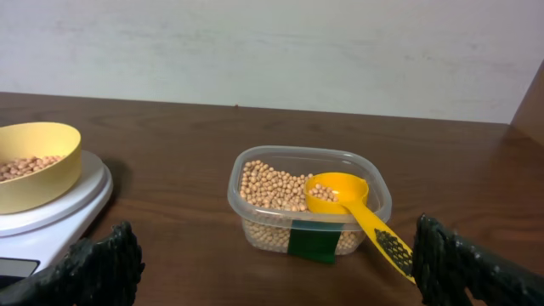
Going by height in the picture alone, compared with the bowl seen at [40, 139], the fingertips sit lower.
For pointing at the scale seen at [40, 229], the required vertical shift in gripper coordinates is down.
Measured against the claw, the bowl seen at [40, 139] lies left.
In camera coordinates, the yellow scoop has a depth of 299 millimeters.
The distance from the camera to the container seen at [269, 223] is 242 millimeters.
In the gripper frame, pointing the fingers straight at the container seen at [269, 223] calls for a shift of 1 millimeter left and 87 millimeters down.
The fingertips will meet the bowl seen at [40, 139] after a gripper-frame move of 269 millimeters left, 49 millimeters down and 222 millimeters forward.
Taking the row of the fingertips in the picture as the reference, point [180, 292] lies below it.
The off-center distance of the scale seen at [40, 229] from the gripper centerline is 224 millimeters left.
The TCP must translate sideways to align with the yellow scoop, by 85 millimeters right.
